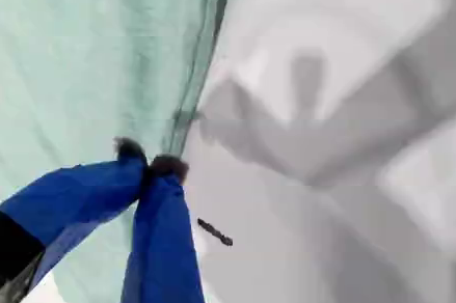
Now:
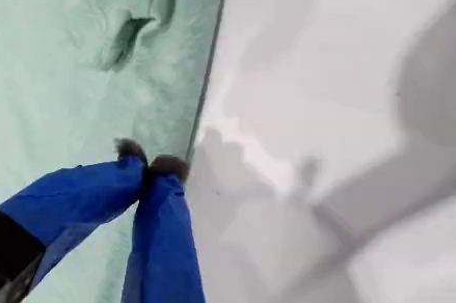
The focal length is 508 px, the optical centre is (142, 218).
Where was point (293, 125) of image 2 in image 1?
out of view
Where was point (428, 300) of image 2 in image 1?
out of view
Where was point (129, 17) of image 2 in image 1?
out of view
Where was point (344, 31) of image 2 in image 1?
out of view
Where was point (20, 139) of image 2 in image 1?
[12, 72]
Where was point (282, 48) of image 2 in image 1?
out of view
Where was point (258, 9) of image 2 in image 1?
out of view
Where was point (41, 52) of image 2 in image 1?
out of view
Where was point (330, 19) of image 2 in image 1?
out of view
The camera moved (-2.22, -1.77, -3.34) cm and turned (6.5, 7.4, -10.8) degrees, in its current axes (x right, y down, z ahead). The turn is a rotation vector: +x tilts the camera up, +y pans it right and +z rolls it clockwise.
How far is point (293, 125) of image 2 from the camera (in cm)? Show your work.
Same point in image 1: out of view, so can't triangulate
Depth ≈ 20.3 cm
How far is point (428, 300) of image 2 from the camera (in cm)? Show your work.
Same point in image 1: out of view, so can't triangulate
Depth ≈ 16.7 cm
